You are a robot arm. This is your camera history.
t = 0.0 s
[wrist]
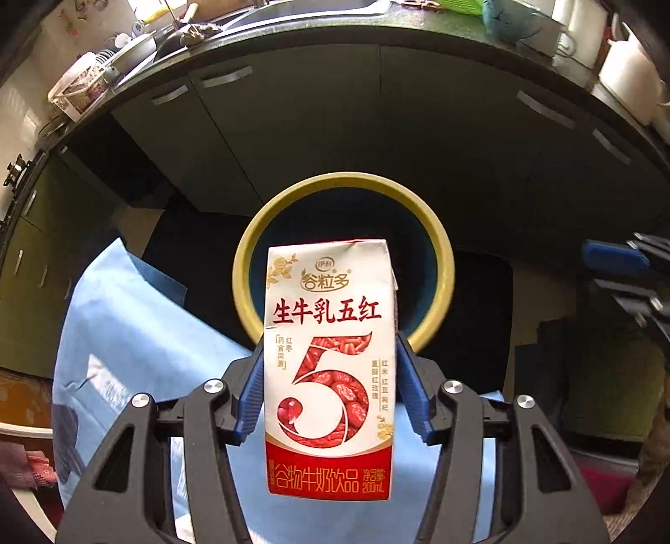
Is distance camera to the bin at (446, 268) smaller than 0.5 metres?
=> yep
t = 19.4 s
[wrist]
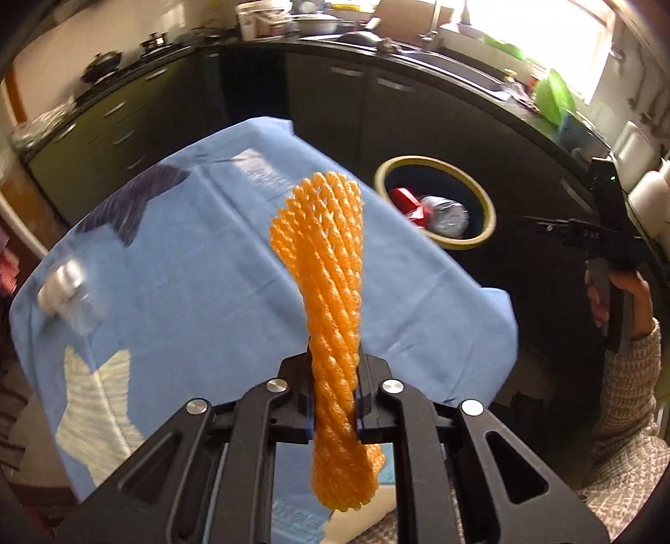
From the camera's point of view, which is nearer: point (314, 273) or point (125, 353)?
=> point (314, 273)
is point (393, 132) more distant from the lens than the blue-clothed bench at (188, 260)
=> yep
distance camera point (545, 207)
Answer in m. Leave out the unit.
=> 0.516
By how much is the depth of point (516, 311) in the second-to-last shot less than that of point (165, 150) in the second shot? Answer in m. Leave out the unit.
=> 0.546
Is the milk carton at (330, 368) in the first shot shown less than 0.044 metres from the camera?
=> nope
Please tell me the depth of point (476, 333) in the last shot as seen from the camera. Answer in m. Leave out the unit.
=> 0.244
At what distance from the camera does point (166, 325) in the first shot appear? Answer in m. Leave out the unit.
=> 0.230
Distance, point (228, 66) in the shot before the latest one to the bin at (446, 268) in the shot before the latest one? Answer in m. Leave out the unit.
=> 0.520
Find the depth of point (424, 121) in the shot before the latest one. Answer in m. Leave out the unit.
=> 0.403
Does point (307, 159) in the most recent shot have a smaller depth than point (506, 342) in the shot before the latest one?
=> yep
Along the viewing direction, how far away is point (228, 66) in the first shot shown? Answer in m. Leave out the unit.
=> 0.348
